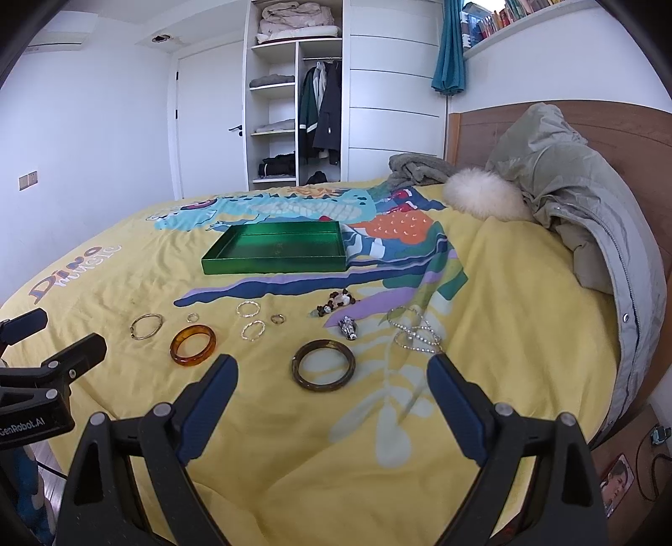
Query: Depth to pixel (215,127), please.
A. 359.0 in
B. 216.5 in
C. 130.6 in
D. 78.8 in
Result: D
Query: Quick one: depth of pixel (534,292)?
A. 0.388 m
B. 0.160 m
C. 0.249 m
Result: C
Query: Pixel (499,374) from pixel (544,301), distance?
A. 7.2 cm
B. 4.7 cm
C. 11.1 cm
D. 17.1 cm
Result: C
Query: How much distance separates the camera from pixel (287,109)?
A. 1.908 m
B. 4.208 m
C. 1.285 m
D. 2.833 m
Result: A
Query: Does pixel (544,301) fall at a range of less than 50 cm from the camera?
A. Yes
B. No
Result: A
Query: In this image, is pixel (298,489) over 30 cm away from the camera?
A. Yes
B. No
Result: B
